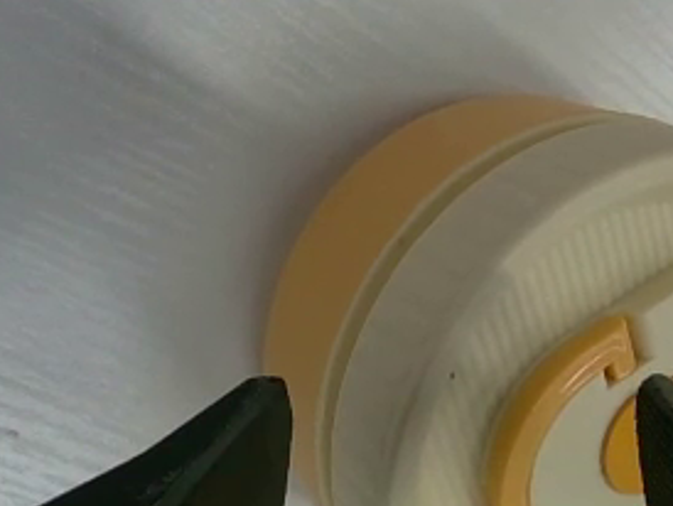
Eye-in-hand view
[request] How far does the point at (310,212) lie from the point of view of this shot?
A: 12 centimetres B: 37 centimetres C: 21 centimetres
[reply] C
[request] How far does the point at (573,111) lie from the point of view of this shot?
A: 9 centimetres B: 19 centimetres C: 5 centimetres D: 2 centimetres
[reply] B
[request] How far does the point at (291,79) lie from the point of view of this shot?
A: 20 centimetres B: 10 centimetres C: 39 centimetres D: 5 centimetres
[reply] A
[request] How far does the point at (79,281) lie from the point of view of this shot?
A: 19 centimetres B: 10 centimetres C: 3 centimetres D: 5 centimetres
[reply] A
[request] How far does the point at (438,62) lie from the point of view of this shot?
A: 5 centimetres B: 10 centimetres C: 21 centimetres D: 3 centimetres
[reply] C
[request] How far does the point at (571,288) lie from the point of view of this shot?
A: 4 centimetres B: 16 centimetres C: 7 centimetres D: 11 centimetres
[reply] B
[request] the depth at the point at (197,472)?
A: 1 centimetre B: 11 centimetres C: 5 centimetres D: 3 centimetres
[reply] B
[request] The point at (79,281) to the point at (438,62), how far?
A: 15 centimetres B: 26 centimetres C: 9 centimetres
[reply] C
